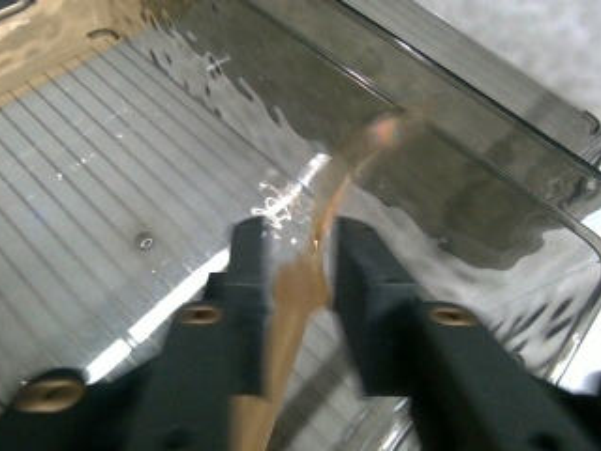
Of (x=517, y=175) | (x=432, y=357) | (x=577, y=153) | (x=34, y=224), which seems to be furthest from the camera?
(x=577, y=153)

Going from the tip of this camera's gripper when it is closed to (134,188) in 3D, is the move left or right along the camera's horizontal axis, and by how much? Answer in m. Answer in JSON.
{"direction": "left", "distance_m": 0.078}

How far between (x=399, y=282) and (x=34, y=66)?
0.22m

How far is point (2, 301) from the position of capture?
0.15m

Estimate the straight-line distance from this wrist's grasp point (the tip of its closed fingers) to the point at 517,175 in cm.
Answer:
8.3

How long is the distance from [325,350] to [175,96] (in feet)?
0.49

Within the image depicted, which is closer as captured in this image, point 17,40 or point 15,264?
point 15,264

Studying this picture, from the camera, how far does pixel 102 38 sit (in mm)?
221

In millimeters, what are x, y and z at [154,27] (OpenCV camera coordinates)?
(-80, -110, 217)

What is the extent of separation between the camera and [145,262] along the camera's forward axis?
0.17m

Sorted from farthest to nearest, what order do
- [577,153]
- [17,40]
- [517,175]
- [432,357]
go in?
1. [577,153]
2. [17,40]
3. [517,175]
4. [432,357]

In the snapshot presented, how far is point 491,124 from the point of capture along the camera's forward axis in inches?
5.53

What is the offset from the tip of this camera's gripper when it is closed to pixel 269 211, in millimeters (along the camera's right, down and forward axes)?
(-15, -13, 79)

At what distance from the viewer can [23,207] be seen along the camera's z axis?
0.17m

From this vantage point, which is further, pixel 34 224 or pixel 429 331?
pixel 34 224

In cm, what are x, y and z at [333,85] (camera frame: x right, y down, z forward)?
(1.2, -5.1, 14.9)

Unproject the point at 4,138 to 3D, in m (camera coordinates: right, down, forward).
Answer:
(-0.145, -0.043, 0.186)

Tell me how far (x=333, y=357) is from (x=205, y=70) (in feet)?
0.48

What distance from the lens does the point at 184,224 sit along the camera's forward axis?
18.1 centimetres

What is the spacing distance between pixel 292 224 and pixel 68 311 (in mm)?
102

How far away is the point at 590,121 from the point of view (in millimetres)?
261

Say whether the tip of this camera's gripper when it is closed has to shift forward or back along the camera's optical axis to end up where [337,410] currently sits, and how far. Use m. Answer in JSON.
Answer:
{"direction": "forward", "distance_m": 0.046}

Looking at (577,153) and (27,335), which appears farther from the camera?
(577,153)

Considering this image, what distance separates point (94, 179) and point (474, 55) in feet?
0.80

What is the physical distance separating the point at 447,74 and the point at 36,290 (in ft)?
0.58

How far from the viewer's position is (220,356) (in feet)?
0.20

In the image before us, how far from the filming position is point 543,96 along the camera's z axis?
264 millimetres
